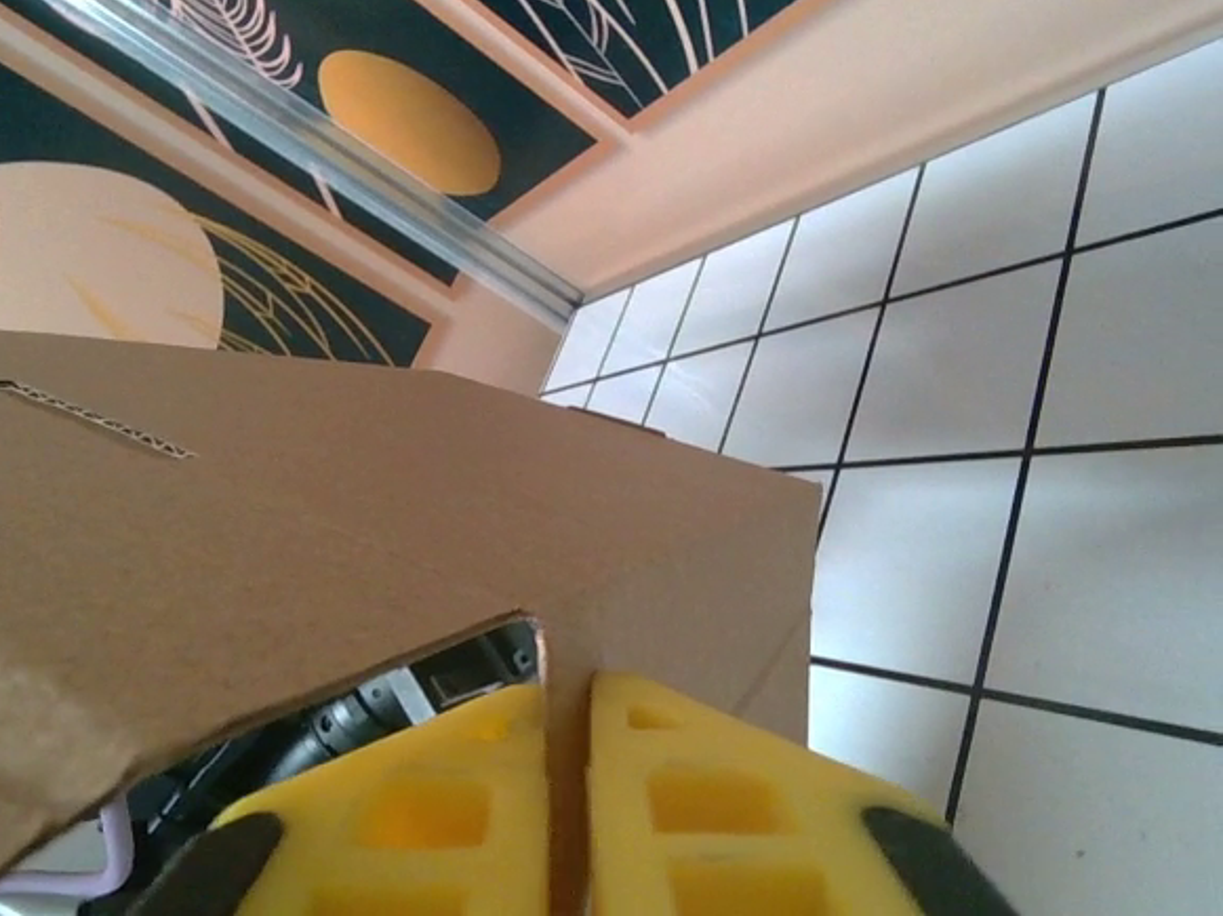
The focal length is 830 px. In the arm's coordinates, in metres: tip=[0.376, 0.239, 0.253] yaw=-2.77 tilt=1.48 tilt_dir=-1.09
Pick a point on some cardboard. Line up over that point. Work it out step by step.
Cardboard: pixel (144, 578)
Where the gripper would land: (567, 726)
Offset right in the picture ≈ -0.005 m
Offset up in the picture ≈ -0.002 m
Picture right, in the arm's axes = (cos(yaw), sin(yaw)) = (cos(-2.77), sin(-2.77)) = (-0.932, -0.363)
Picture up, in the arm's axes = (-sin(yaw), cos(yaw)) = (0.363, -0.932)
Move = offset right * picture right + offset up * picture up = -0.005 * (-0.932, -0.363) + (-0.002) * (0.363, -0.932) = (0.004, 0.004) m
Goal = tip + move = (0.376, 0.239) + (0.004, 0.004) = (0.380, 0.243) m
Length of the move = sqrt(0.004^2 + 0.004^2) = 0.006 m
Lined up before the move (within 0.02 m)? 0.006 < 0.02, so yes
